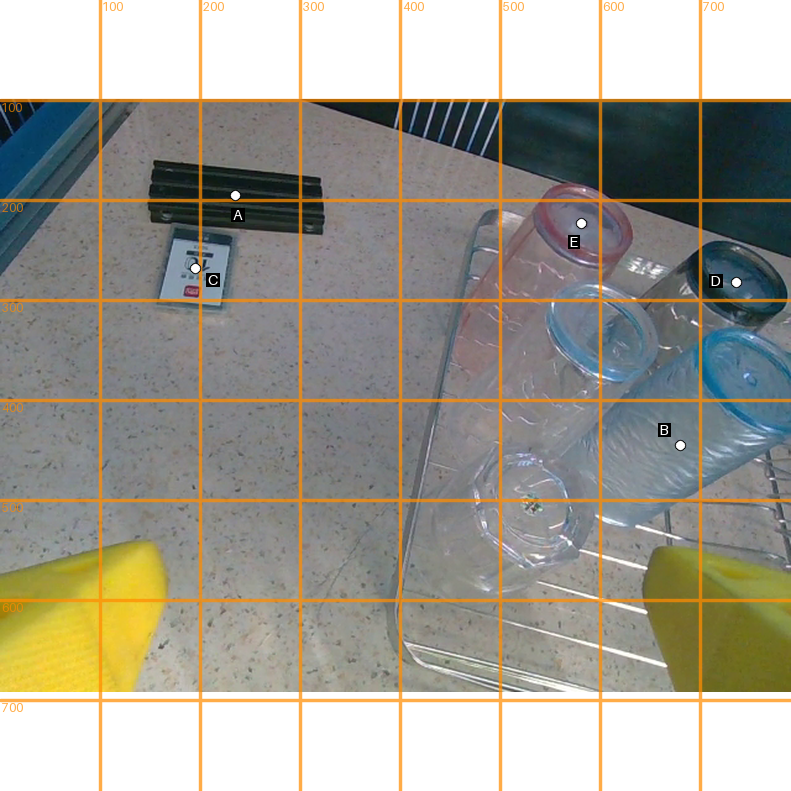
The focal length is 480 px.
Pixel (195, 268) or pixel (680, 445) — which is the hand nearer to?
Pixel (680, 445)
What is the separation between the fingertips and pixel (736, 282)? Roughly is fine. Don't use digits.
Twelve inches
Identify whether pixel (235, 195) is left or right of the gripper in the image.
Left
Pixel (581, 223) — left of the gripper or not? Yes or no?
No
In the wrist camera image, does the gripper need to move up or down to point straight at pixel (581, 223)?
Up
